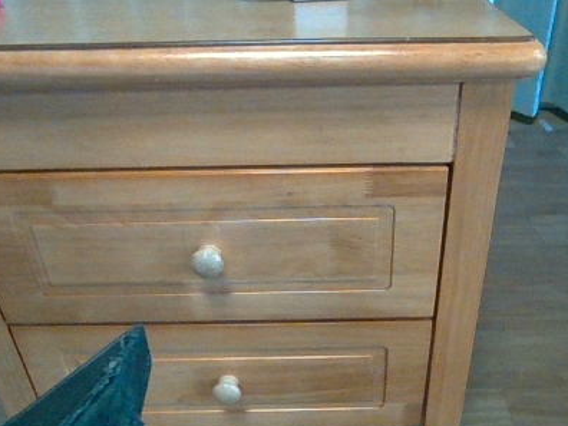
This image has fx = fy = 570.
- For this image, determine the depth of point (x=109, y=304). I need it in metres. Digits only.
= 0.497
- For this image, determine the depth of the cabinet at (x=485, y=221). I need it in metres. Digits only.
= 0.436
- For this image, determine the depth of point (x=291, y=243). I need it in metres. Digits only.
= 0.454
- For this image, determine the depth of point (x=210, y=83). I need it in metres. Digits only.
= 0.385
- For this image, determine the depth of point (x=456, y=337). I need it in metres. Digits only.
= 0.503
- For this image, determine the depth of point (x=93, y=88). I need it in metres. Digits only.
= 0.392
